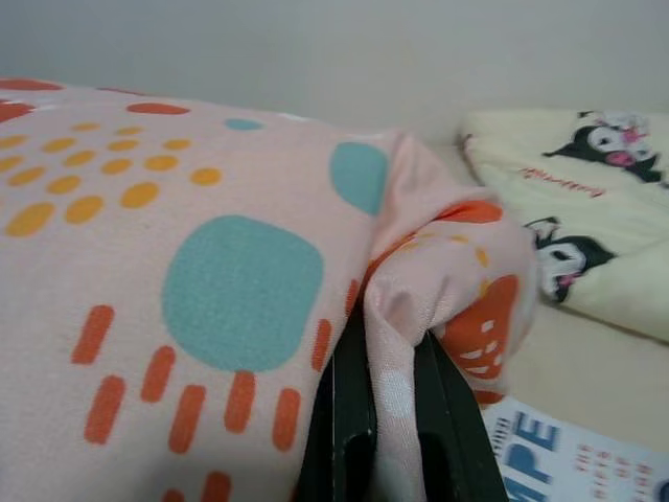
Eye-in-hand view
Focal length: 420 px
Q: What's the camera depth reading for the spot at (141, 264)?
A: 7.0 cm
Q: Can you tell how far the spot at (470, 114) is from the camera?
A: 92.3 cm
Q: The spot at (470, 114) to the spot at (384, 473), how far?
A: 96.4 cm
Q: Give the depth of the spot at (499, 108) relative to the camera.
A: 92.4 cm
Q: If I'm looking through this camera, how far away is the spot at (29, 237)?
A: 7.3 cm
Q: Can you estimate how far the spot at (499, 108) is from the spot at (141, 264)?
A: 98.9 cm
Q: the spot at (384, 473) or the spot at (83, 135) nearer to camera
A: the spot at (384, 473)
